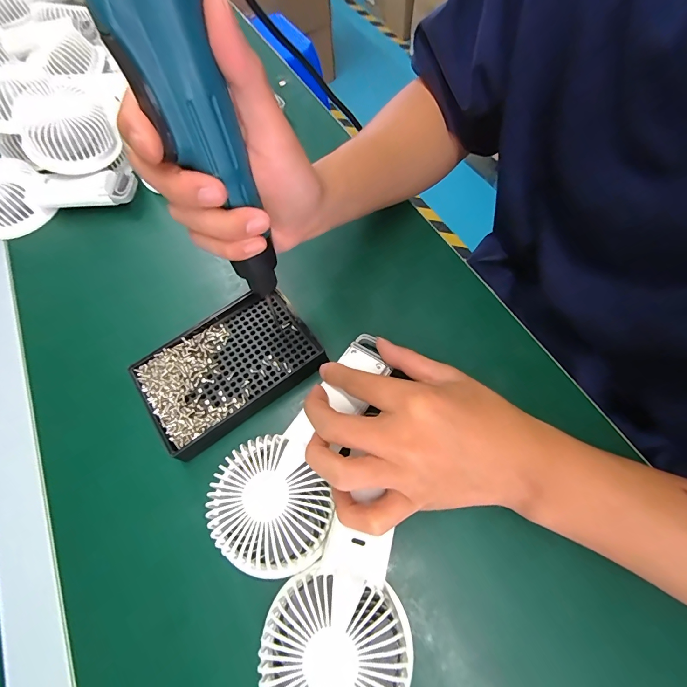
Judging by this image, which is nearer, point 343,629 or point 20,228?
point 343,629

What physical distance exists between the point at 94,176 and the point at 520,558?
1.697 ft

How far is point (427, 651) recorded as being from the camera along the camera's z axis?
0.219 metres

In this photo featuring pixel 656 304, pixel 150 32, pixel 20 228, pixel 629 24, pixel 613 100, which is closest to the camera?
pixel 150 32

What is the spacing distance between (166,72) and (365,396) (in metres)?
0.188

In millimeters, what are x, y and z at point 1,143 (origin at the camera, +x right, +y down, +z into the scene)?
(-386, -225, 406)

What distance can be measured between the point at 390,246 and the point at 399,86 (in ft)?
5.881

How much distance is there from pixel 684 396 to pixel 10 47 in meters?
0.773

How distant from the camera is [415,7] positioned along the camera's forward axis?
5.122 feet

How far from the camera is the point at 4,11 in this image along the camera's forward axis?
491 mm

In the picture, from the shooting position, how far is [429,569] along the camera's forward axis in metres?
0.239

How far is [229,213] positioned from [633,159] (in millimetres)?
247

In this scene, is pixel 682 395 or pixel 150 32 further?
pixel 682 395

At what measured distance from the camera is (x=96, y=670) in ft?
0.737

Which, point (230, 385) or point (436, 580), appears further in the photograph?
point (230, 385)

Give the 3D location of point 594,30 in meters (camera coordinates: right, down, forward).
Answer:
(0.143, -0.177, 0.204)

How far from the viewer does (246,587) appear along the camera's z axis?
9.58 inches

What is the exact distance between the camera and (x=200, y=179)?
18.2 cm

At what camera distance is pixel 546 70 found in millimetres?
233

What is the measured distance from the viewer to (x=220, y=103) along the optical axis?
6.65 inches

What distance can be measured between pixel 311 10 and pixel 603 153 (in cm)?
163.1

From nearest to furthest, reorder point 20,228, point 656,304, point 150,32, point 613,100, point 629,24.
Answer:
1. point 150,32
2. point 629,24
3. point 613,100
4. point 656,304
5. point 20,228

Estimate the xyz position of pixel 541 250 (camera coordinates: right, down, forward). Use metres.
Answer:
(0.185, -0.087, 0.336)
